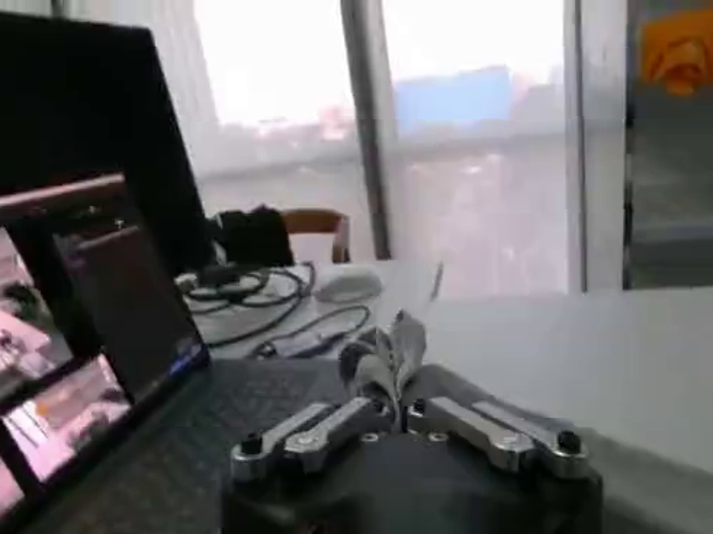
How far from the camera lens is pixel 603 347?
18.98 inches

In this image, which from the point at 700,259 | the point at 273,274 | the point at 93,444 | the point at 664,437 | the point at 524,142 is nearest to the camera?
the point at 664,437

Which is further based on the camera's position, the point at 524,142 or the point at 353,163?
the point at 353,163

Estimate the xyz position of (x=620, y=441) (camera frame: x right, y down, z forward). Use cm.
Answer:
(19.7, 13.0, 34.9)

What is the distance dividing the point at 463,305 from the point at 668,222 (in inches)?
28.40

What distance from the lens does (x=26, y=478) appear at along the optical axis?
0.36m

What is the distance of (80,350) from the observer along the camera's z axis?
42.2 centimetres

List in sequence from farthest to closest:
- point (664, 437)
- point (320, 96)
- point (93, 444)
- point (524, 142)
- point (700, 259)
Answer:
point (320, 96)
point (524, 142)
point (700, 259)
point (93, 444)
point (664, 437)

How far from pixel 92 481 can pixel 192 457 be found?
80mm

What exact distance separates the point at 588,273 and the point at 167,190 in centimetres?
134.0

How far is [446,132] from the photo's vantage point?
1692mm

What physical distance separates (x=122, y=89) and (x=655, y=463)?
0.68 meters

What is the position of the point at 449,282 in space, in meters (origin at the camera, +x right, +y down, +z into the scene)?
(0.361, 0.059, 1.853)

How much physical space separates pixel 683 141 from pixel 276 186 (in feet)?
4.58

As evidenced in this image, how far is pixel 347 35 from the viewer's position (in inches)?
66.93

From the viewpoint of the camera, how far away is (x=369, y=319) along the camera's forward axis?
63.7 cm

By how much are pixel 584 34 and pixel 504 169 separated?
47.5 centimetres

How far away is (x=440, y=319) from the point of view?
603 mm

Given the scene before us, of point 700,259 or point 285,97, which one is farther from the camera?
point 285,97

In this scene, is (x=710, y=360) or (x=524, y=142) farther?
(x=524, y=142)

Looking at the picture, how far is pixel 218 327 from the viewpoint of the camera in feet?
2.25

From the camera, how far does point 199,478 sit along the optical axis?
0.36 meters

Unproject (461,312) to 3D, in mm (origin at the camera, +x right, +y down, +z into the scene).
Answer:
(136, 59, 618)
